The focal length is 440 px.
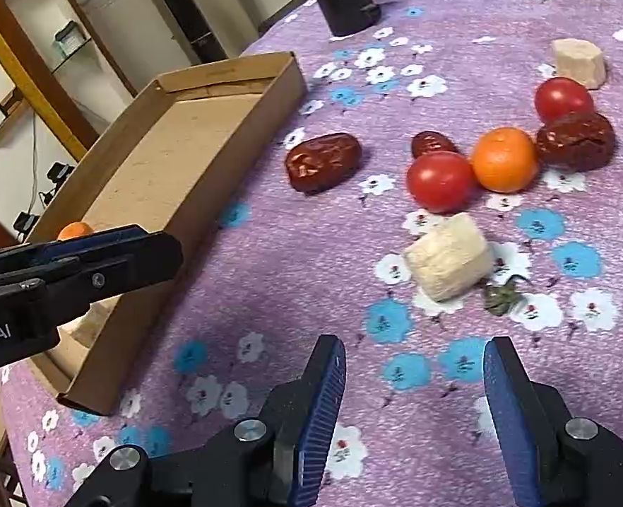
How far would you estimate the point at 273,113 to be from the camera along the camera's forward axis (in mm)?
320

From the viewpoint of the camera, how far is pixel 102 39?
68.41 inches

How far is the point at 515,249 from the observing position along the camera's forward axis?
0.17 m

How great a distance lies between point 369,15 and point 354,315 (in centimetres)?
32.3

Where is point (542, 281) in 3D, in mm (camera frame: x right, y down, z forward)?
(94, 12, 160)

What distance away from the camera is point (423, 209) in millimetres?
214

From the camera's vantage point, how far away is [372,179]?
0.25m

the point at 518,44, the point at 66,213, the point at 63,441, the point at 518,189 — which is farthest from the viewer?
the point at 66,213

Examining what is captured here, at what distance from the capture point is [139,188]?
369mm

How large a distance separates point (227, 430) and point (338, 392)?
0.04 meters

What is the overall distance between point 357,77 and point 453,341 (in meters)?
0.25

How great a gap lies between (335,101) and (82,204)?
272mm

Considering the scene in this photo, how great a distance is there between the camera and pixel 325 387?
9.9cm

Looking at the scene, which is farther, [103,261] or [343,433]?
[343,433]

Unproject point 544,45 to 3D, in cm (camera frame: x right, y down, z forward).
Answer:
(15.9, -15.0, 25.1)

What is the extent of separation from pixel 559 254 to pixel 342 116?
0.19 m

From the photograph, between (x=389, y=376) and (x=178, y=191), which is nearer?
(x=389, y=376)

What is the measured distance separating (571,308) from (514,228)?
0.162 feet

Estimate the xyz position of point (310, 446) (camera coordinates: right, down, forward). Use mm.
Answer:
(-2, 39, 82)

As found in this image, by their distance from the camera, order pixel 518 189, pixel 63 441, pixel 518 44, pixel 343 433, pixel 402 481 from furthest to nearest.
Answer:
pixel 518 44, pixel 63 441, pixel 518 189, pixel 343 433, pixel 402 481

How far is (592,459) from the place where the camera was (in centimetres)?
6.0

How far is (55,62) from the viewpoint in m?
1.62

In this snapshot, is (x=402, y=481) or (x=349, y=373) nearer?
(x=402, y=481)
